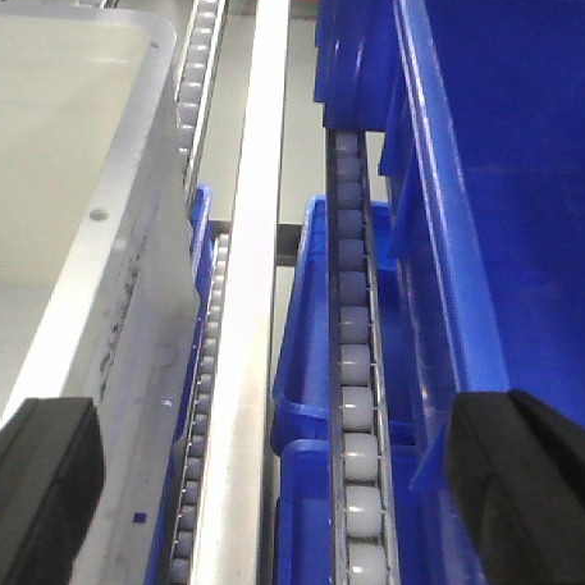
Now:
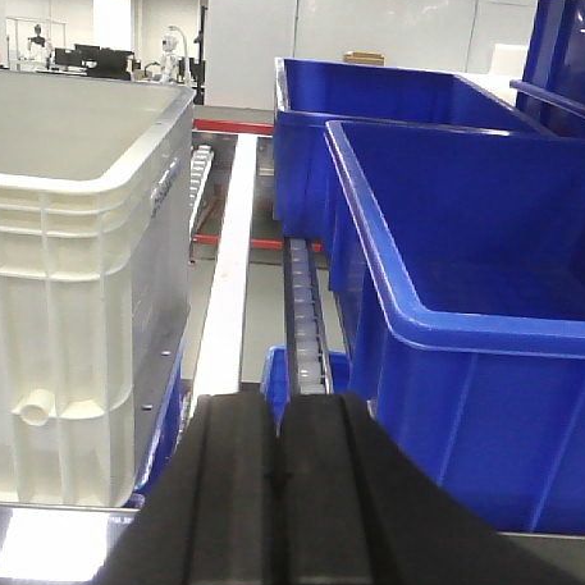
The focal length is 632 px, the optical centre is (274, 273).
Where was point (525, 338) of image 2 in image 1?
out of view
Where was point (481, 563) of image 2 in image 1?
on the gripper
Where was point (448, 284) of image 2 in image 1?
[550, 216]
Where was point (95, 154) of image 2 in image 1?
[36, 122]
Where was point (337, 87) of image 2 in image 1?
out of view
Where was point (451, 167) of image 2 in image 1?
[582, 49]
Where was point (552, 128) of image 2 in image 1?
out of view
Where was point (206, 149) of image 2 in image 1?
out of view
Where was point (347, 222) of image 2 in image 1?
[421, 205]
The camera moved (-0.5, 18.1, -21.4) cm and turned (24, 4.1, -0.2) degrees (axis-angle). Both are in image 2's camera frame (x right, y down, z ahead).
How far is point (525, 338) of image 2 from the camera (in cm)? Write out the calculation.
Match in image 1: out of view, so can't triangulate
Estimated depth ~ 34.1 cm
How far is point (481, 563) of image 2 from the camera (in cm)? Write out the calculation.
Match in image 1: it moves with the camera, so can't triangulate
Estimated depth ~ 6.9 cm
